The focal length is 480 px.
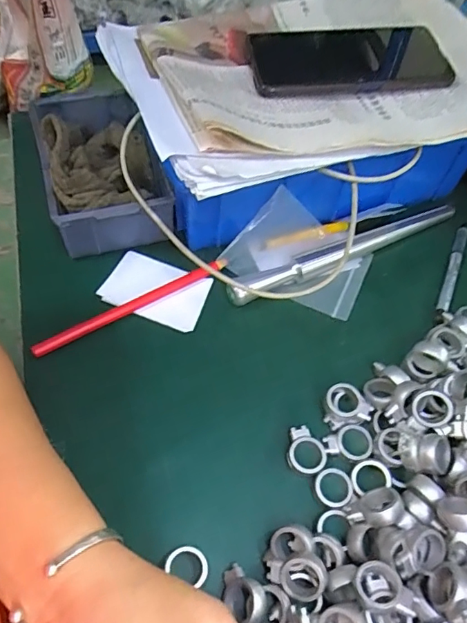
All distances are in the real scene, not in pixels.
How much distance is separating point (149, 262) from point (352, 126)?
0.630 ft

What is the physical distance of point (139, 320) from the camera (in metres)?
0.382

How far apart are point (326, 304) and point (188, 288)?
116 mm

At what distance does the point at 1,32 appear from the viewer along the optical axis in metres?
1.673

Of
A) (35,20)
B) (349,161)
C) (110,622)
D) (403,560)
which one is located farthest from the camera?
(35,20)

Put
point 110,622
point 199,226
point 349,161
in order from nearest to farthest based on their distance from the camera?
point 110,622 → point 349,161 → point 199,226

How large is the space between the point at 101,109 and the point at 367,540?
42.1cm

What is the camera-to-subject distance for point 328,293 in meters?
0.411

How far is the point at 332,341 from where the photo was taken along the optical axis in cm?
38.7

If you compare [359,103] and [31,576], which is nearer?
[31,576]

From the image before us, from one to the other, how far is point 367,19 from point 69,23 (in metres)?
1.325

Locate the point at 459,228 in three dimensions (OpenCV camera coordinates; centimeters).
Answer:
(20.9, -7.7, 45.1)

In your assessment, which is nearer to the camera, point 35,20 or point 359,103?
point 359,103

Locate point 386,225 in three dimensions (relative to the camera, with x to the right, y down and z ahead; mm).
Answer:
(137, -77, 436)

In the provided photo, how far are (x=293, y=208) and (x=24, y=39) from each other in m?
1.570

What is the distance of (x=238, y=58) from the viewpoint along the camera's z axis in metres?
0.419

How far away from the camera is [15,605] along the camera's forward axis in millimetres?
217

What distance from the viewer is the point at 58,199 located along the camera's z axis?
0.372 m

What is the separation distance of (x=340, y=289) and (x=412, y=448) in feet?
0.498

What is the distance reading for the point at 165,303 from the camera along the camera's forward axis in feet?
1.286

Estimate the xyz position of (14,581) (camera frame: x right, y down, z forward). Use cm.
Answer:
(-10.2, 12.5, 21.6)

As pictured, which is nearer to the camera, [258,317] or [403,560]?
[403,560]

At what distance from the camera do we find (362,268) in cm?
42.9
